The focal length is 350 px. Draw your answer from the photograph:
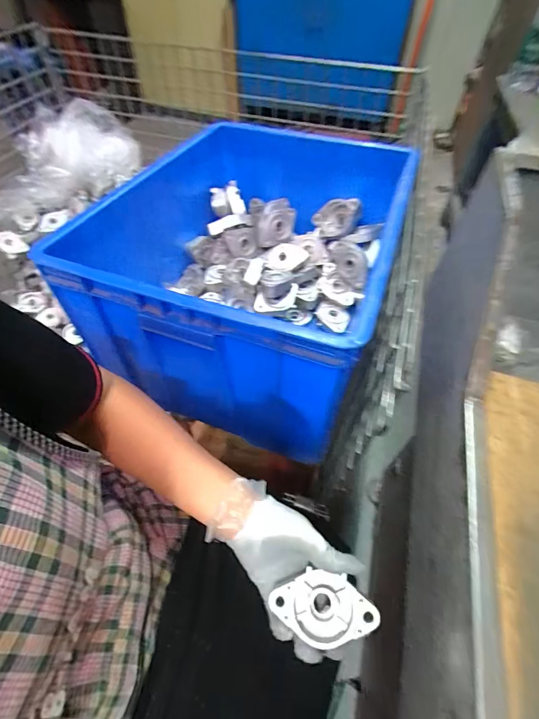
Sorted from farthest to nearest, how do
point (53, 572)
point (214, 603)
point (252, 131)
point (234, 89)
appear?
point (234, 89), point (252, 131), point (214, 603), point (53, 572)

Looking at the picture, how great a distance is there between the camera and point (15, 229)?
1075mm

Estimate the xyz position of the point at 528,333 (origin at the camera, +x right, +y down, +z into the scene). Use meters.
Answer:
(0.433, -0.044, 0.589)

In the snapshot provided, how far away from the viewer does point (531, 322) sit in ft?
1.990

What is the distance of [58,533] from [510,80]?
2194mm

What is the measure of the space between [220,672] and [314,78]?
1.282 m

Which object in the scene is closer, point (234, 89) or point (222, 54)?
point (222, 54)

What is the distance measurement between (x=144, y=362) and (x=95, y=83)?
1134 mm

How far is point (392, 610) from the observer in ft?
2.861

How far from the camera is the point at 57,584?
22.0cm

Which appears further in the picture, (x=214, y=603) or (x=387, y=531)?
(x=387, y=531)

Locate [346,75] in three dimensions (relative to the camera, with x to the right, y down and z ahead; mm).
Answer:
(206, -763, 943)

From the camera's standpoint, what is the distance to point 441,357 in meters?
0.430

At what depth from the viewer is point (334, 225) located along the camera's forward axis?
0.738 meters

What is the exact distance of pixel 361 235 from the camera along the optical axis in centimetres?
72.3

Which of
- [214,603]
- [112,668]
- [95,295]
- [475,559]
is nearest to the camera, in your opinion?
[475,559]

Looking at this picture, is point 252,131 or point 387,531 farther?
point 387,531

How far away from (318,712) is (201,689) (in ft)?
0.834

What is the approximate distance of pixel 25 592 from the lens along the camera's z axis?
200 mm

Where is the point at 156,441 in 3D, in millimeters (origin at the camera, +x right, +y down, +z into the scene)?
(-117, 85, 363)

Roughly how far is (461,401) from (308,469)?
1.890 feet

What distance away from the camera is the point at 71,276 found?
1.392ft

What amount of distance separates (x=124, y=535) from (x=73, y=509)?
0.156m
